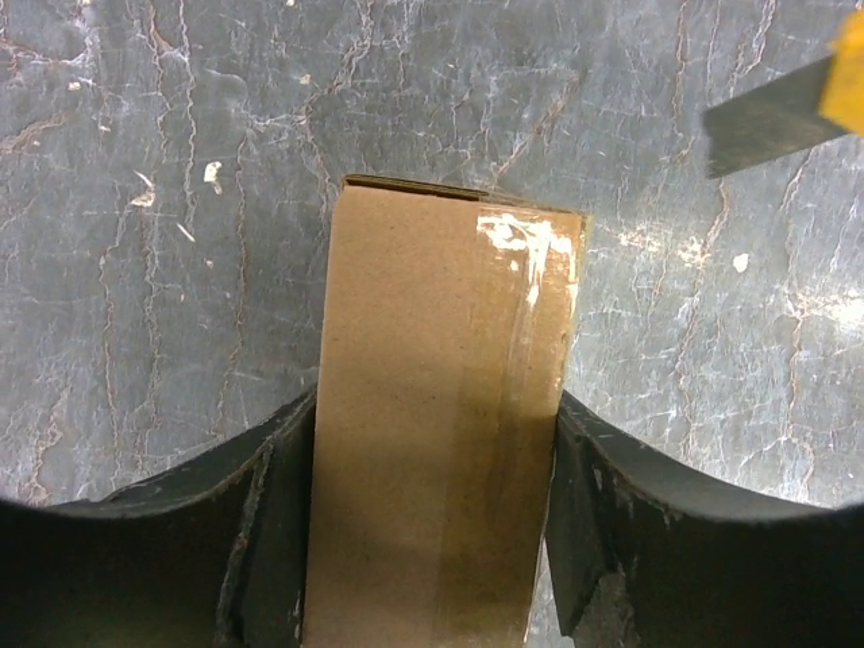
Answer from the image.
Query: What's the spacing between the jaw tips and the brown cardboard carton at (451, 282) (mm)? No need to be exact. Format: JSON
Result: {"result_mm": 52}
